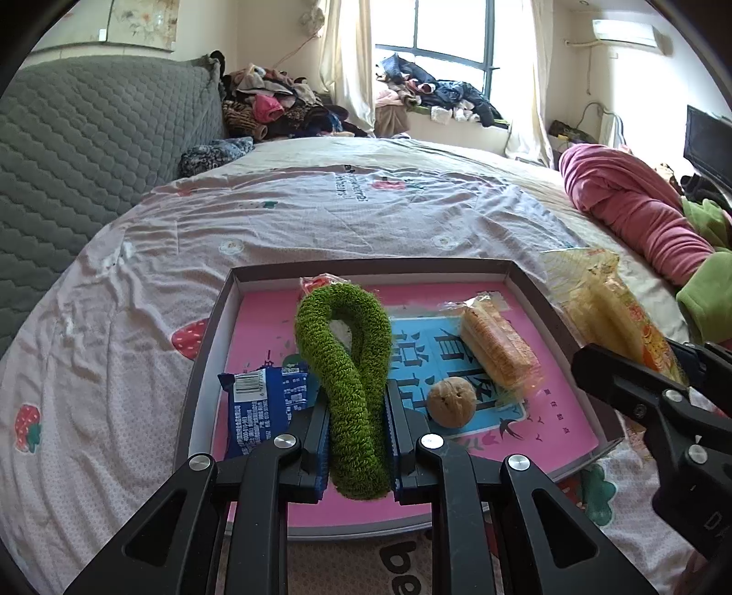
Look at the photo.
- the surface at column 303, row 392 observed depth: 0.170 m
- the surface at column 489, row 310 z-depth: 0.227 m
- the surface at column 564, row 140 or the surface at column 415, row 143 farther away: the surface at column 564, row 140
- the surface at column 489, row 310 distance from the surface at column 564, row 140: 3.004 m
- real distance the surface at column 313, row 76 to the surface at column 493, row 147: 1.840 m
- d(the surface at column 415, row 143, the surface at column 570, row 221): 0.909 m
